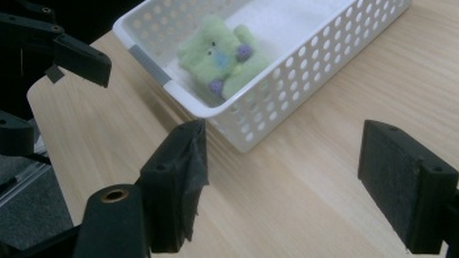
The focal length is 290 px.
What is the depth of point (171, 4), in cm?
35.3
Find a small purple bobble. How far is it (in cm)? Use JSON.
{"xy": [245, 50], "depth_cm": 29.0}
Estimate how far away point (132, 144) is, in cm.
32.6
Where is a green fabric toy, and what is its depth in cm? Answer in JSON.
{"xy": [221, 57], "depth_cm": 29.4}
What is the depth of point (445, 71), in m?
0.272
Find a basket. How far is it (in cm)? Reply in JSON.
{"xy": [314, 7], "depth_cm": 37.7}
